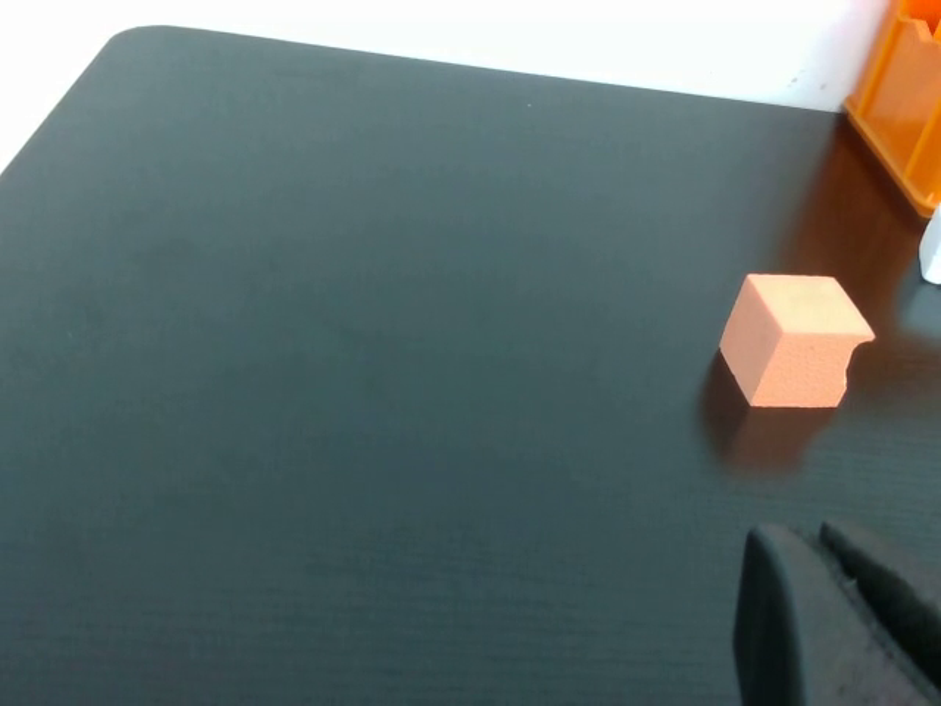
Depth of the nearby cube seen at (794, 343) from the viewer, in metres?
approximately 0.322 m

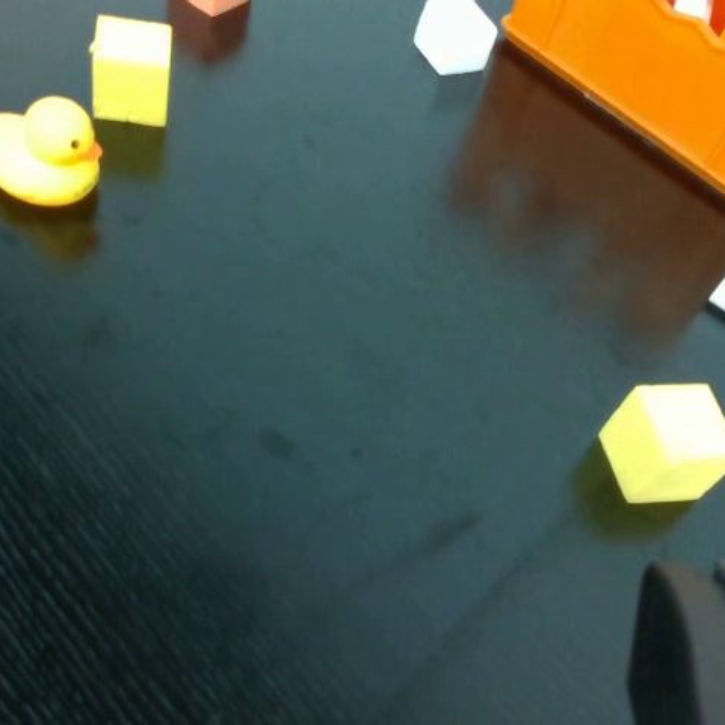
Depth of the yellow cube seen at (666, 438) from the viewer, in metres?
approximately 0.362 m

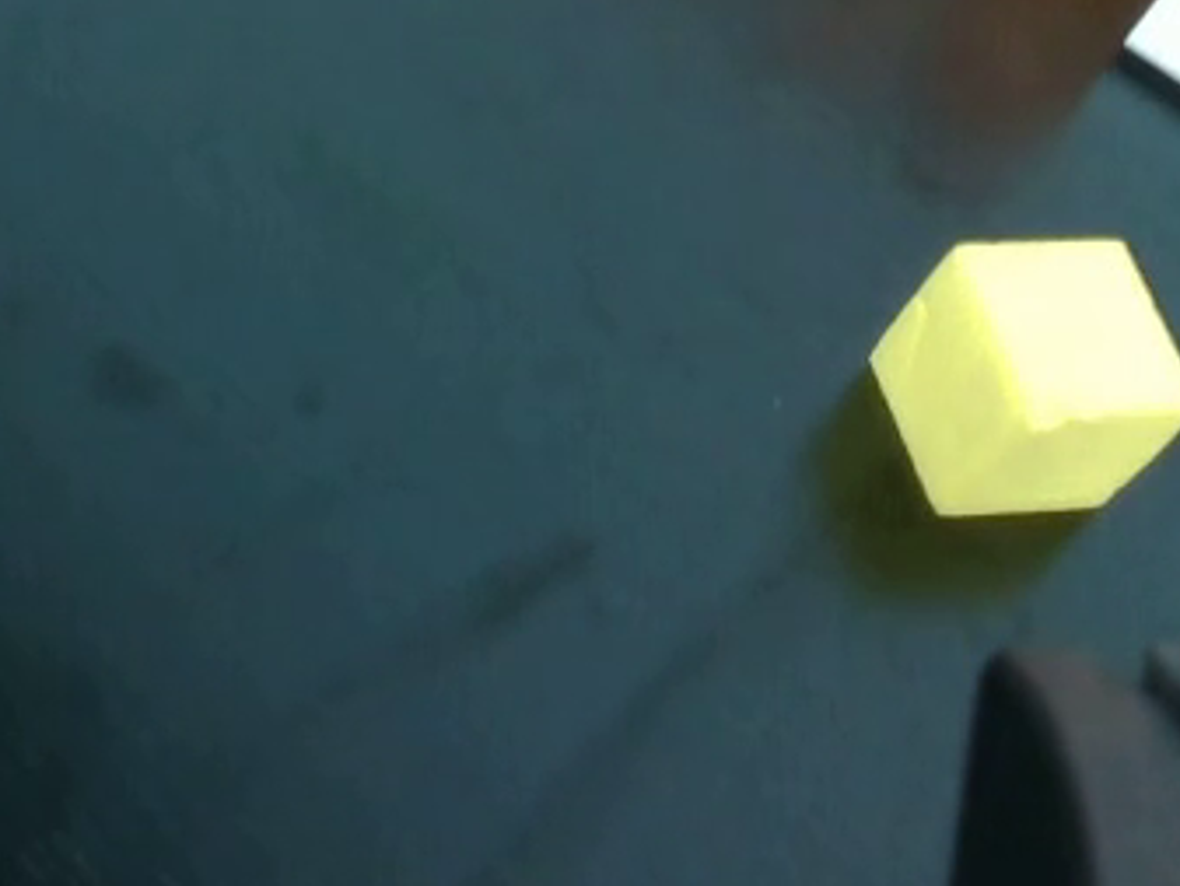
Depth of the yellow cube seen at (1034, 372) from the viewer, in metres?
approximately 0.362 m

